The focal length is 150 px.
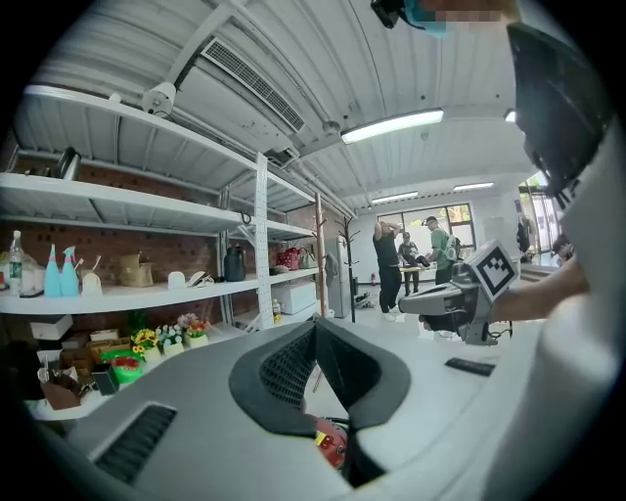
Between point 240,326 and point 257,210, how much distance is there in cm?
107.1

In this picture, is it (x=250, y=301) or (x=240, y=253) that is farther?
(x=250, y=301)

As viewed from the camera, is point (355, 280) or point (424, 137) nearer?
point (424, 137)

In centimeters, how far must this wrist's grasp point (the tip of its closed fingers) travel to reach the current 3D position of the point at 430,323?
22.3

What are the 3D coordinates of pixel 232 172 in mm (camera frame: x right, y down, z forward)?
(-671, -625, 1007)

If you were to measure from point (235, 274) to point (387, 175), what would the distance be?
3.68m

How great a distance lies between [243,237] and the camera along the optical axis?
5.050ft

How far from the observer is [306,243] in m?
2.77

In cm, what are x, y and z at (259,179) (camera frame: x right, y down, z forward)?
(-42.1, -53.1, 99.7)

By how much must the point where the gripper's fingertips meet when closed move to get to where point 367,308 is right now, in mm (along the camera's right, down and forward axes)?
(1064, 1170, 2791)

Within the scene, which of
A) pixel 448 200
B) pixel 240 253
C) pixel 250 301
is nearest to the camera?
pixel 240 253

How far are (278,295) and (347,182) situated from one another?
3.08 metres

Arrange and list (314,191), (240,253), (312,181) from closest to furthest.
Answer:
(240,253), (312,181), (314,191)

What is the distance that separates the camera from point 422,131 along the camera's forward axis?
161.7 cm

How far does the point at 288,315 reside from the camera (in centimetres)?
135.1

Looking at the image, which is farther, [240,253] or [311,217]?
[311,217]

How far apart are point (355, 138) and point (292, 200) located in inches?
41.22

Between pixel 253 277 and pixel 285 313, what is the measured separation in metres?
0.55

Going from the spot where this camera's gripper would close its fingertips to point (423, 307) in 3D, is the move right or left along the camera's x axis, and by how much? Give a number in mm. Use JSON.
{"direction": "right", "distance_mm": 158}

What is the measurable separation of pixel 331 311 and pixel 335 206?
9.359 feet

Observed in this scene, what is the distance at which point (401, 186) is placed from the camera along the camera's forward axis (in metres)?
3.15

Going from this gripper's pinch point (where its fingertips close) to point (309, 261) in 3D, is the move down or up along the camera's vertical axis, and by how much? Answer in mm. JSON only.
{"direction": "down", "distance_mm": 69}

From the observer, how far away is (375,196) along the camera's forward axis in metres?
4.25

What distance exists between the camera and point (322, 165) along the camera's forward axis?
261.3 centimetres

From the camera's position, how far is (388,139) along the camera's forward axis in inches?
74.82

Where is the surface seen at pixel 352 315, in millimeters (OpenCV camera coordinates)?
(546, 980, 2088)

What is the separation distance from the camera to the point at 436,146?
6.139 ft
